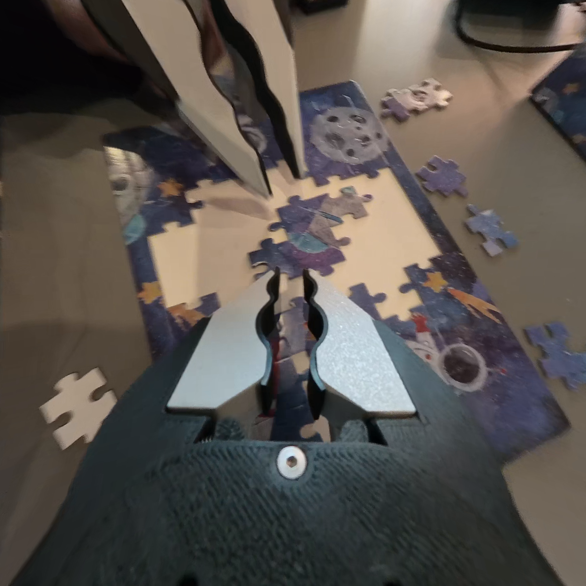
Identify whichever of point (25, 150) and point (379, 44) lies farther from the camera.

point (379, 44)

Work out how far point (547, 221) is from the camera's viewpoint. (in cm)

18.8 cm

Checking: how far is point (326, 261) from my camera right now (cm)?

16.9 cm

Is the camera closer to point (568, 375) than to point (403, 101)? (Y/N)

Y

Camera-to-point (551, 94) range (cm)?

21.4 cm

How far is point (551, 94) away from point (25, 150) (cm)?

43.0 cm

